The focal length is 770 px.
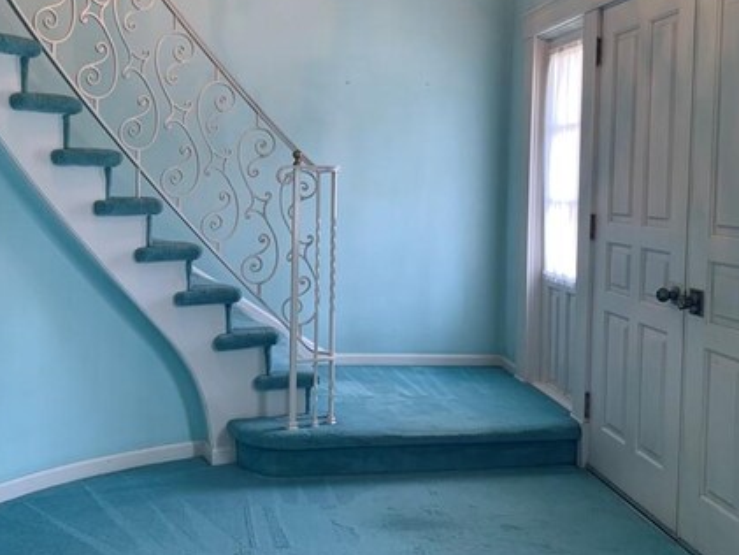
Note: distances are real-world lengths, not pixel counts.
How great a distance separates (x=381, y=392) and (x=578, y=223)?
140 centimetres

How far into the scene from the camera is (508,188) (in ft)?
16.1

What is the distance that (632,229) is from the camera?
3.40 meters

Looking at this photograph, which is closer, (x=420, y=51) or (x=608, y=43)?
(x=608, y=43)

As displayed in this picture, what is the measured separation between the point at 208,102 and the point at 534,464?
105 inches

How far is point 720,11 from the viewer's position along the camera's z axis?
2.79 metres

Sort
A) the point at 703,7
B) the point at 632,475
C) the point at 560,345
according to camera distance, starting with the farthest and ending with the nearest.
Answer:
1. the point at 560,345
2. the point at 632,475
3. the point at 703,7

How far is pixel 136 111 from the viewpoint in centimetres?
423

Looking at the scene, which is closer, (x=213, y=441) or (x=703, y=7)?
(x=703, y=7)

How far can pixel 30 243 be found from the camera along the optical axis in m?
3.15

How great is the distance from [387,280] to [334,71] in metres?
1.33

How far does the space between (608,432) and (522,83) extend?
2.13 metres

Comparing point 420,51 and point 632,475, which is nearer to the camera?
point 632,475

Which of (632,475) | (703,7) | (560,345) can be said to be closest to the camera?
(703,7)

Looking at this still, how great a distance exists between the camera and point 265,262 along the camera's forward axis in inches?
180

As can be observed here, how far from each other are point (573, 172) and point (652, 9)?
1126 millimetres

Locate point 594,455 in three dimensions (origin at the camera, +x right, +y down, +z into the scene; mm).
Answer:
(1064, 843, 3799)

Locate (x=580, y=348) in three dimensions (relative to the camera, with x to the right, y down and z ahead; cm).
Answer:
(102, 34, 385)

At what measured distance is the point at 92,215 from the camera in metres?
3.13

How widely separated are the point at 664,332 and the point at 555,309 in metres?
1.29

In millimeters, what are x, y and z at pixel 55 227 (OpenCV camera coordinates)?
(-1361, -216, 3228)

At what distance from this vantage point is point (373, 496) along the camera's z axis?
3.45m

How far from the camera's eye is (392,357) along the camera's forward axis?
4.89m
